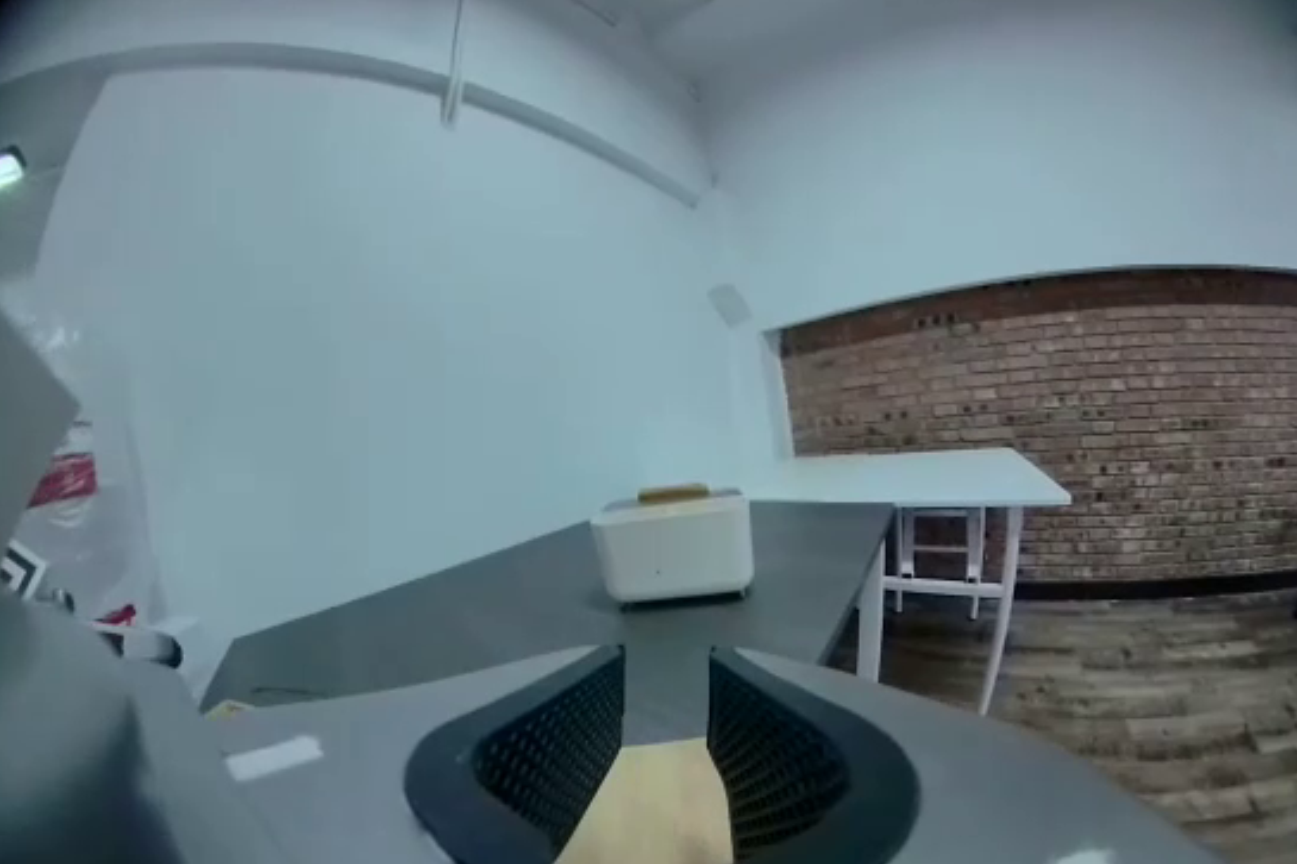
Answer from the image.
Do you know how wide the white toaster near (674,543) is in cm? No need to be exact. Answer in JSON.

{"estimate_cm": 13}

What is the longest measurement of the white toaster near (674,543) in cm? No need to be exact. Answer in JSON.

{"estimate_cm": 19}

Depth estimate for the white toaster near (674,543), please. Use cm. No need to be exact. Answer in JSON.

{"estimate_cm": 44}

